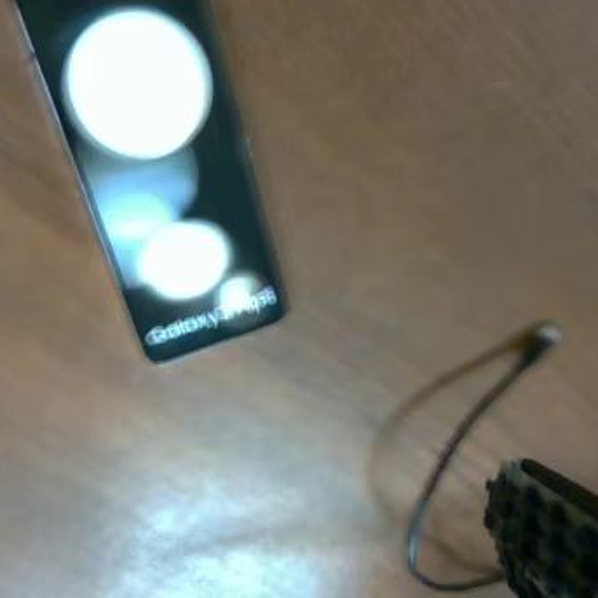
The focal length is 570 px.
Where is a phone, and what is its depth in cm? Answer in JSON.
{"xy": [119, 23], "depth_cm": 21.7}
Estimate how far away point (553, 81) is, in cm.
27.2
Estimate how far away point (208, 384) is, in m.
0.27
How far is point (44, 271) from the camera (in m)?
0.24
